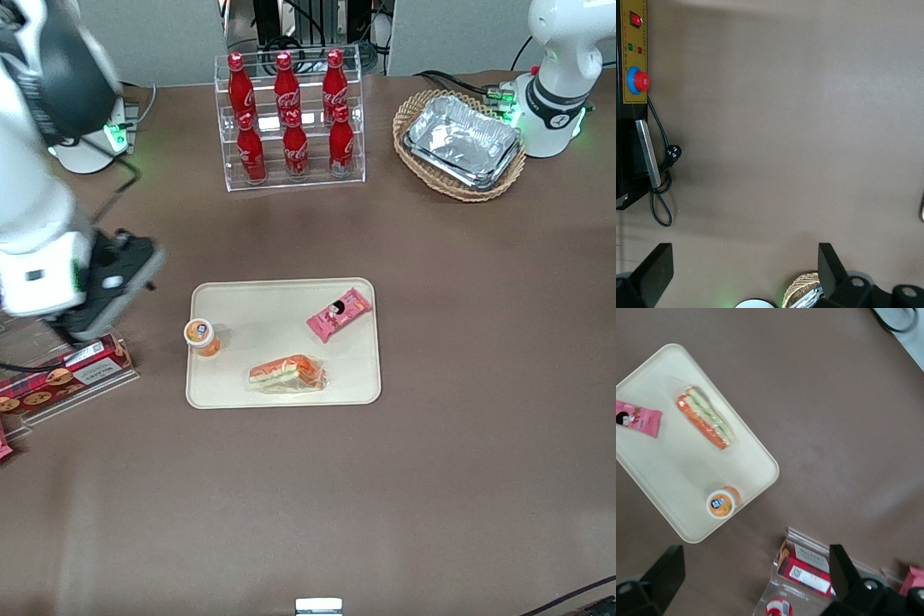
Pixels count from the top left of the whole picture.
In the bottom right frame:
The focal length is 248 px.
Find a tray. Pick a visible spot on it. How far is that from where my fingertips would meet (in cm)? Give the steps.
Where the fingertips would meet: at (759, 547), depth ≈ 15.5 cm
Tray: at (676, 477), depth ≈ 54.9 cm
Forward = object depth − fingertip depth = 54.9 − 15.5 = 39.4 cm
Right of the fingertips ≈ -20.8 cm
Down from the fingertips ≈ -1.9 cm
Straight-line distance = √(forward² + right² + down²) = √(39.4² + (-20.8)² + (-1.9)²) = 44.6 cm
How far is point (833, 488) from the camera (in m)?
0.55
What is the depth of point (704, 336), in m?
0.55
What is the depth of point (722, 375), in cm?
54.6
